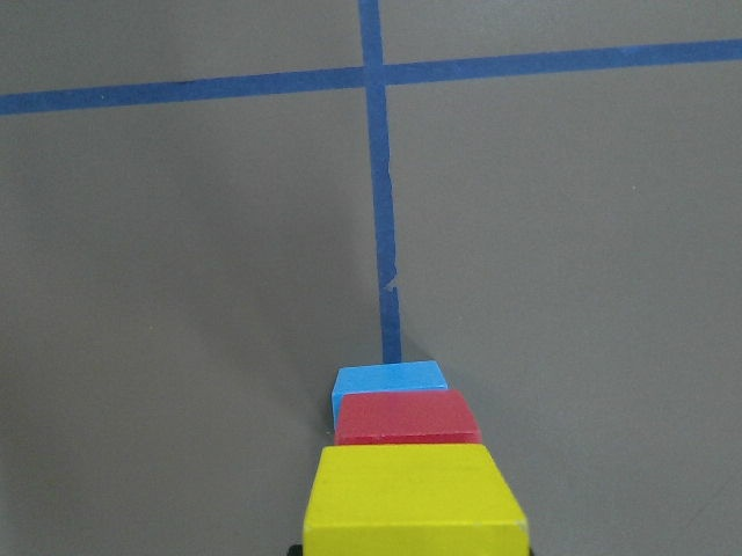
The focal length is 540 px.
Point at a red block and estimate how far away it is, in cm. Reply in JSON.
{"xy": [415, 416], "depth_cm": 19.8}
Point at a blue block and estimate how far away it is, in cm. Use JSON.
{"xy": [421, 375], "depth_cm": 24.7}
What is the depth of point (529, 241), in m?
0.273
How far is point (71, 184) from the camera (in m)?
0.274
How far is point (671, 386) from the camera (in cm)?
27.8
